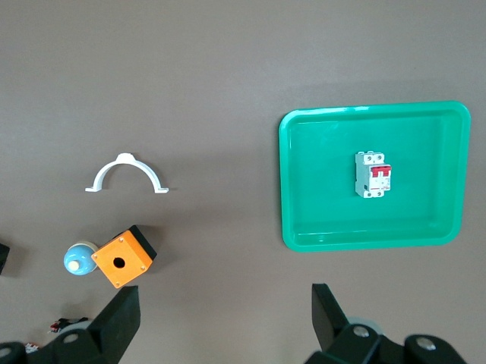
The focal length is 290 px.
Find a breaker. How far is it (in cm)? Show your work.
Pixel: (373, 172)
Edges: (373, 152), (373, 197)
Apparent size = 197 - 152 = 45 px
Actual size: about 7.9 cm
Distance from the camera = focal length * actual size / apparent size = 290 * 7.9 / 45 = 50.9 cm
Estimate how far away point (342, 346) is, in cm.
9.6
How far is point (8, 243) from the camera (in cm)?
58.5
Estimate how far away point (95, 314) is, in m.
0.616
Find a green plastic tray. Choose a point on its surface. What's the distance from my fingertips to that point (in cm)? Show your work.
Where the fingertips would meet: at (225, 290), depth: about 16.4 cm
Green plastic tray: at (422, 138), depth: about 53.8 cm
Ahead = object depth - fingertip depth = 53.8 - 16.4 = 37.4 cm
Right of the fingertips: about 33.9 cm
Down from the fingertips: about -14.3 cm
Total distance = sqrt(ahead^2 + right^2 + down^2) = sqrt(37.4^2 + 33.9^2 + (-14.3)^2) = 52.5 cm
